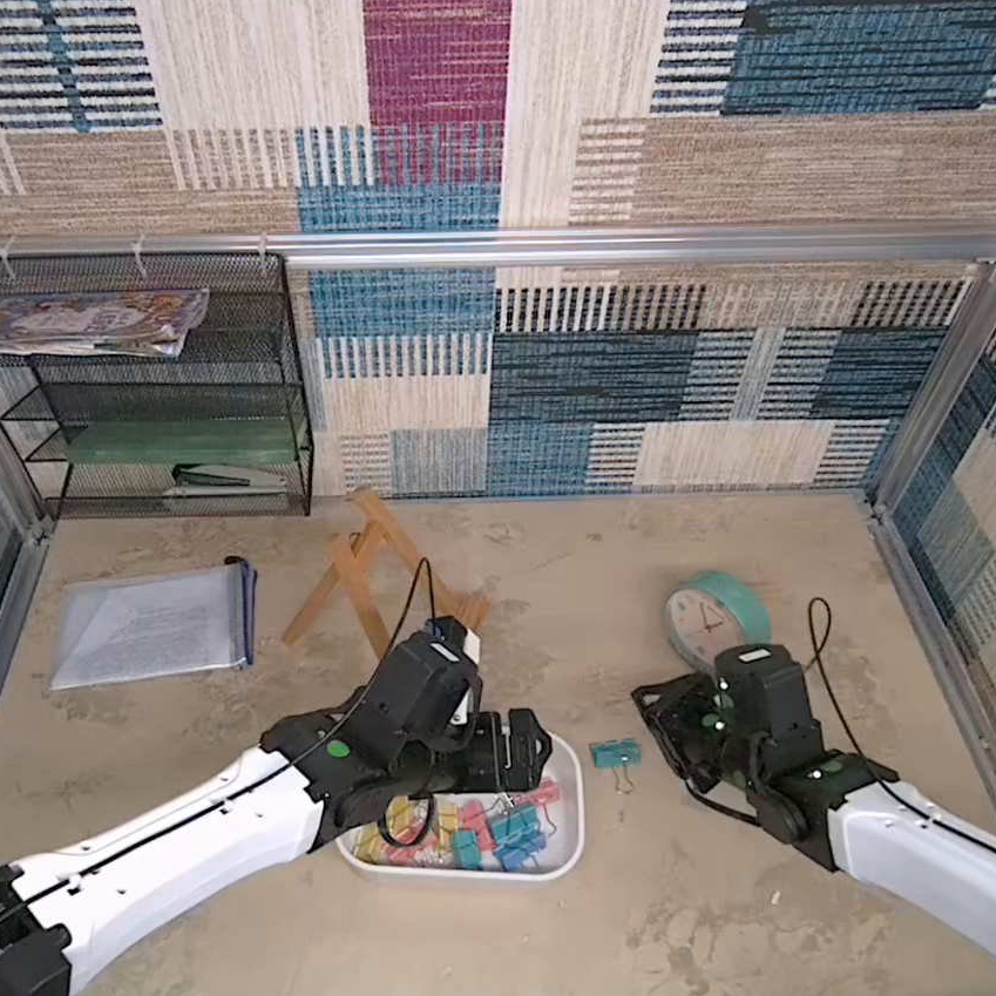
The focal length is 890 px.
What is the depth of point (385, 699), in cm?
62.9
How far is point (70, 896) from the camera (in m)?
0.455
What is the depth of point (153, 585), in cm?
114.2
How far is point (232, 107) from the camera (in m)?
0.848
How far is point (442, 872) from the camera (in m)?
0.870
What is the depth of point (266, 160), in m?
0.891
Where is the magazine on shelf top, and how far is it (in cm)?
(47, 322), 88.4 cm
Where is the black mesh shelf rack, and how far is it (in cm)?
(218, 426), 112.2 cm
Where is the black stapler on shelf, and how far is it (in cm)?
(192, 475), 112.8 cm
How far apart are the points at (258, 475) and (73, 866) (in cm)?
69.6
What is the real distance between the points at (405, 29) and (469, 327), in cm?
33.3
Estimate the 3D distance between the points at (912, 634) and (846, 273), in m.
0.438
